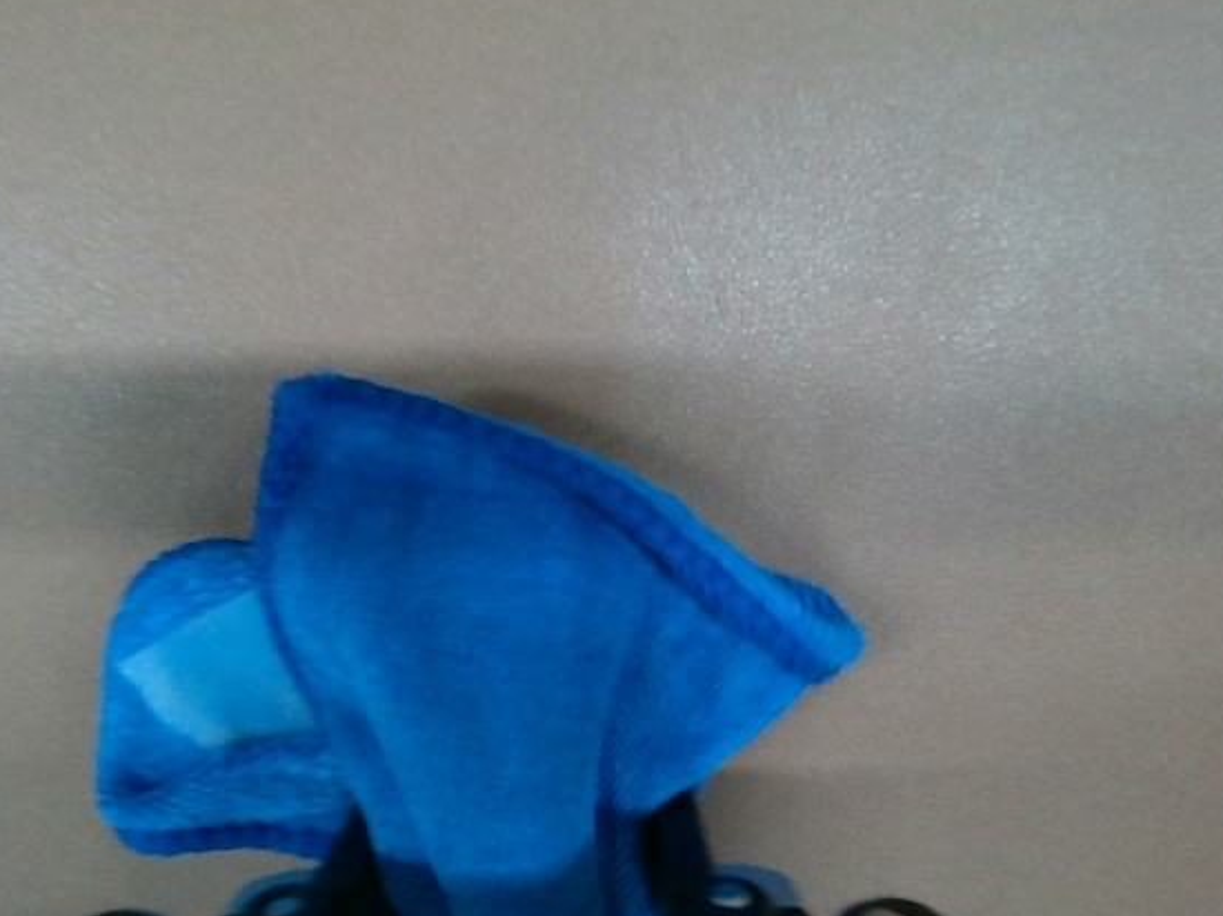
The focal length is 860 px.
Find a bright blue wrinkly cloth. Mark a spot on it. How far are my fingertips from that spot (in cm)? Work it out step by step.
Where the fingertips would meet: at (529, 823), depth: about 16.4 cm
Bright blue wrinkly cloth: at (474, 639), depth: about 12.1 cm
Ahead = object depth - fingertip depth = 12.1 - 16.4 = -4.3 cm
Right of the fingertips: about -0.5 cm
Down from the fingertips: about -4.2 cm
Distance = sqrt(ahead^2 + right^2 + down^2) = sqrt((-4.3)^2 + (-0.5)^2 + (-4.2)^2) = 6.0 cm
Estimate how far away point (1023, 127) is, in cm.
12.9
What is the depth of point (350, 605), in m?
0.121
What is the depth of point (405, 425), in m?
0.124
